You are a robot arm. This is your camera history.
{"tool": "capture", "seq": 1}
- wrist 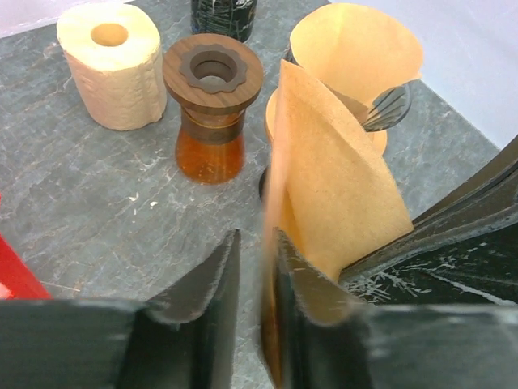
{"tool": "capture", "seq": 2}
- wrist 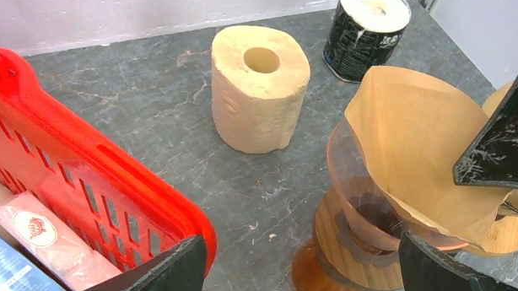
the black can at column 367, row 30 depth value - 49 cm
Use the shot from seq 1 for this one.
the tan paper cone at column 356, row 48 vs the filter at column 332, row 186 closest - the filter
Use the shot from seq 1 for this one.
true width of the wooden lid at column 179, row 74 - 10 cm
